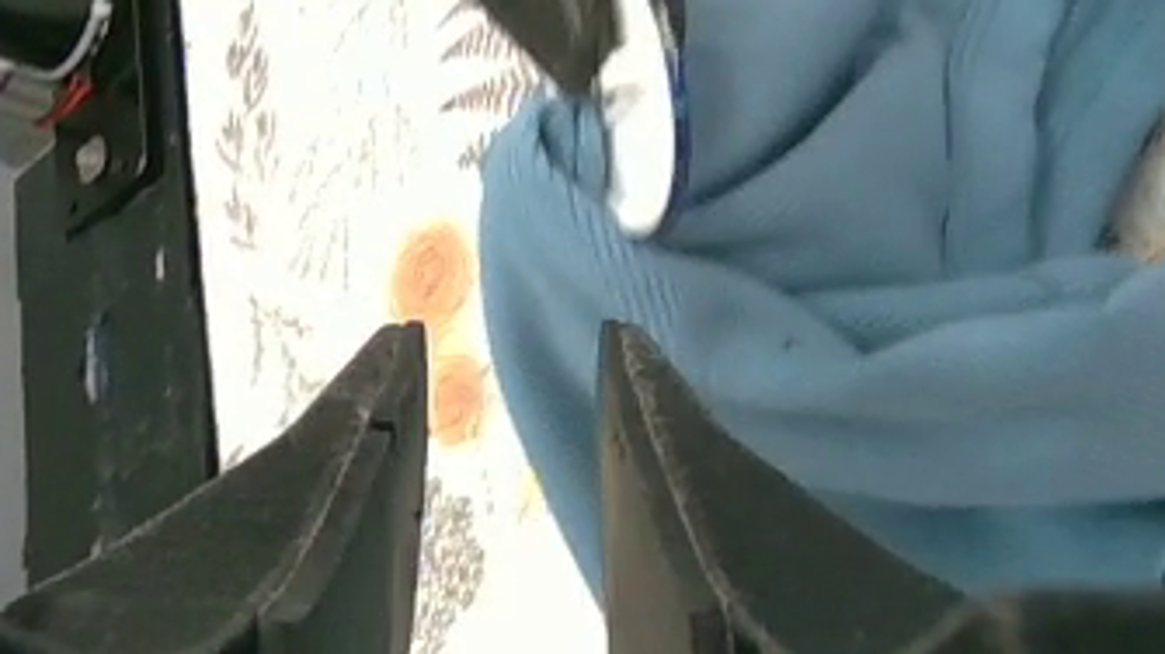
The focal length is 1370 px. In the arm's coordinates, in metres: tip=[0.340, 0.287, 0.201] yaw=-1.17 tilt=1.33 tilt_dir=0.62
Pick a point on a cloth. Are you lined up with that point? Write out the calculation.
Cloth: at (881, 283)
Going straight down, the gripper lands at: (1002, 486)
Error right in the picture ~ -0.024 m
Error up in the picture ~ 0.044 m
Picture right, in the arm's axes = (cos(yaw), sin(yaw)) = (cos(-1.17), sin(-1.17)) = (0.390, -0.921)
Picture up, in the arm's axes = (-sin(yaw), cos(yaw)) = (0.921, 0.390)
Move = error right * picture right + error up * picture up = -0.024 * (0.390, -0.921) + 0.044 * (0.921, 0.390) = (0.031, 0.039) m
Target = tip + move = (0.340, 0.287) + (0.031, 0.039) = (0.371, 0.326) m
Length of the move = sqrt(0.031**2 + 0.039**2) = 0.050 m
Lined up (within 0.02 m)? 0.050 >= 0.02, so no
